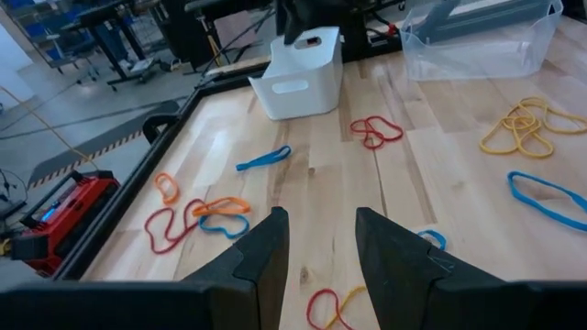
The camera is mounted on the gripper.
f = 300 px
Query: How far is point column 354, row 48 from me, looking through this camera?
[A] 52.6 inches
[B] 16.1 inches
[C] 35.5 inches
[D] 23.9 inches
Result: [D] 23.9 inches
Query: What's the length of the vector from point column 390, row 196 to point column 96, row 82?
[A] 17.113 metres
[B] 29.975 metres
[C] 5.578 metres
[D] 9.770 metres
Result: [C] 5.578 metres
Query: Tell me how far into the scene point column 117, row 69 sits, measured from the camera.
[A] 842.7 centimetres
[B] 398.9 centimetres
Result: [B] 398.9 centimetres
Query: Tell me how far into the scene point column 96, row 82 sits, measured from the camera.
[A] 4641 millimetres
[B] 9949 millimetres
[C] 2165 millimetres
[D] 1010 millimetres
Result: [A] 4641 millimetres
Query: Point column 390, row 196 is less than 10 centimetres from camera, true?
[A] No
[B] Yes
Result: [A] No
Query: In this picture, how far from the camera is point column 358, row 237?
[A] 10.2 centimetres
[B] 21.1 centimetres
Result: [A] 10.2 centimetres
